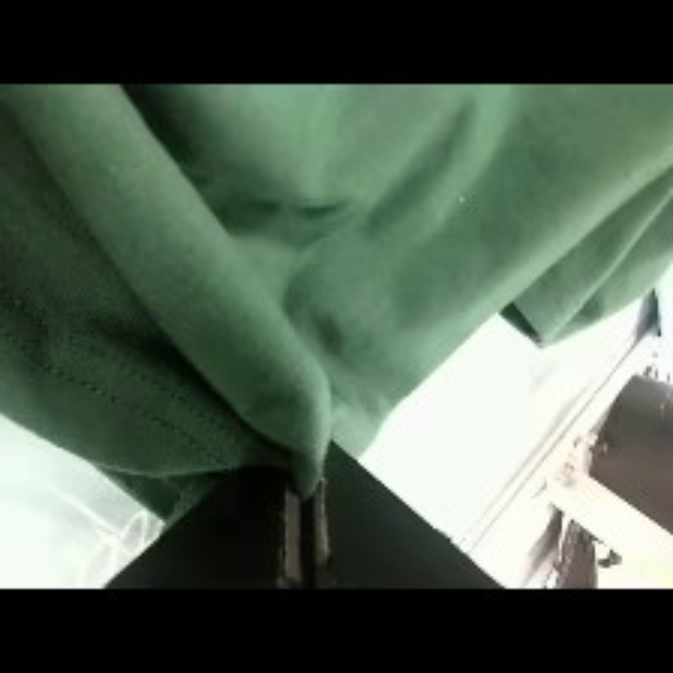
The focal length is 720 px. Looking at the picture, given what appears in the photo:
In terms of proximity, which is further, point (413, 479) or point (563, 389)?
point (563, 389)

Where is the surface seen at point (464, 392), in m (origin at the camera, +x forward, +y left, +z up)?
(0.344, -0.072, -0.021)

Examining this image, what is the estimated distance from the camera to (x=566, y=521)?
0.55m

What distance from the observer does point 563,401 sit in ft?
1.56

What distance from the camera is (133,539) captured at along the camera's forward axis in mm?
200

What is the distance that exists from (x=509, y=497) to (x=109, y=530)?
314 mm

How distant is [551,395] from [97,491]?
1.097 feet

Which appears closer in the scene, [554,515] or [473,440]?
[473,440]

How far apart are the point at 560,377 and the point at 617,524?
0.10 meters

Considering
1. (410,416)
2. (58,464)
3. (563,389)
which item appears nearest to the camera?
(58,464)

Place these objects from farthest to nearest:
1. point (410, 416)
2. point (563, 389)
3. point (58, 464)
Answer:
point (563, 389), point (410, 416), point (58, 464)

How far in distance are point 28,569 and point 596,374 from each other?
435 mm

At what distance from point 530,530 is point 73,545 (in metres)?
0.39

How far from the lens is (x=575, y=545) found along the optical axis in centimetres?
56.0

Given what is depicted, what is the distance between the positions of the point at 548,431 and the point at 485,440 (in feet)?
0.33

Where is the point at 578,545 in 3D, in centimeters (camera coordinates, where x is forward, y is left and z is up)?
(56.0, -20.5, -15.3)

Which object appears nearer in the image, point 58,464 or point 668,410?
point 58,464

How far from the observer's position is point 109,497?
7.43 inches

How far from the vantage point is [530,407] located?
1.405 feet

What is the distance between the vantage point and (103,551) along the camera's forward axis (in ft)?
0.64

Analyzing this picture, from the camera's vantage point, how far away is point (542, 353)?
1.345 feet

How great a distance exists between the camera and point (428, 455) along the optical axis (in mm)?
336

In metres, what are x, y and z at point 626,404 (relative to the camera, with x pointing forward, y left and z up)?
(0.531, -0.230, -0.041)
